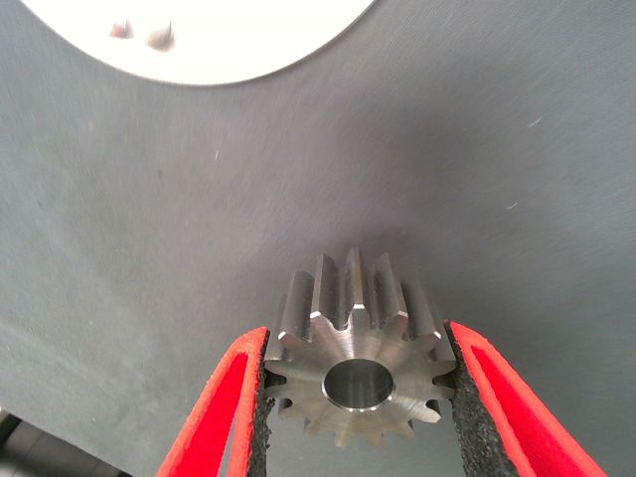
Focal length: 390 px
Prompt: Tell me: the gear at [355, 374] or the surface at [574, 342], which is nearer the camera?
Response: the gear at [355, 374]

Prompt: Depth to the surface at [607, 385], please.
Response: about 141 millimeters

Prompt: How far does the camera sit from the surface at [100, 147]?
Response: about 125 millimeters

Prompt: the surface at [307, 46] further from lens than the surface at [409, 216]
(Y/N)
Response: N

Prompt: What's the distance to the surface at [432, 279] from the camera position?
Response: about 132 millimeters

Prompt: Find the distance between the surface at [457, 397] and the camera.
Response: about 83 millimeters

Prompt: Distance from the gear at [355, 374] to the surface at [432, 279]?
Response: about 57 millimeters

